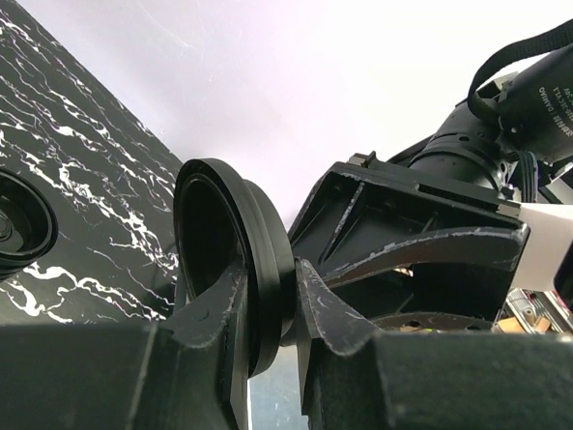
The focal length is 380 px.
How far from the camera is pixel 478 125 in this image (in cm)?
23.6

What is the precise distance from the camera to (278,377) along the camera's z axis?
685 mm

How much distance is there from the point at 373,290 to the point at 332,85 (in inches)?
24.81

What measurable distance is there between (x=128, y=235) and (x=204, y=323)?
48.3 cm

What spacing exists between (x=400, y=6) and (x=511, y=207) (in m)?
0.627

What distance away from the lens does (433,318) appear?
0.203 m

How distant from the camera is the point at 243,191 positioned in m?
0.127

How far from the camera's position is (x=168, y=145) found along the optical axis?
762mm

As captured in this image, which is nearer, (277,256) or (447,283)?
(277,256)

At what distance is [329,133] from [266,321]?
752 mm

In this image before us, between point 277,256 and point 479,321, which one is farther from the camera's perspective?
point 479,321

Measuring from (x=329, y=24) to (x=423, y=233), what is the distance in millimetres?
617

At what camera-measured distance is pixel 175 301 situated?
1.748 ft

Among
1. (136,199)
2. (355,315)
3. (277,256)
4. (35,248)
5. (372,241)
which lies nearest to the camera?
(355,315)

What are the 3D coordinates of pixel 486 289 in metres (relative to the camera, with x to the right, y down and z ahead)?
(0.101, 0.038, 0.190)

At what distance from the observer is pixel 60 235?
41.7 cm

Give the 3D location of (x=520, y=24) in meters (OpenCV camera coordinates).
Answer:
(0.444, -0.362, 0.717)

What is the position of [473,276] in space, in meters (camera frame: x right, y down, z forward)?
(0.094, 0.031, 0.189)

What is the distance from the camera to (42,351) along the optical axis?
0.032m

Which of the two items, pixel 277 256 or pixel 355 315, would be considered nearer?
pixel 355 315

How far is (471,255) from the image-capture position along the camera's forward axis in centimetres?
16.8

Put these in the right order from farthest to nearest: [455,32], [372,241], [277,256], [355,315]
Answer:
[455,32] → [372,241] → [277,256] → [355,315]

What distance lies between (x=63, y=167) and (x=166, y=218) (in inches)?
7.33
